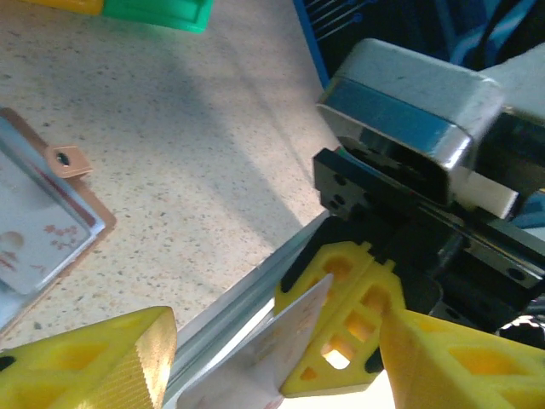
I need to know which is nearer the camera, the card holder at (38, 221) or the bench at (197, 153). The card holder
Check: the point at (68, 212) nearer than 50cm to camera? Yes
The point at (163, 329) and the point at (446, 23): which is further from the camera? The point at (446, 23)
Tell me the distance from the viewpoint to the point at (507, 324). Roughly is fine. Approx. 13cm
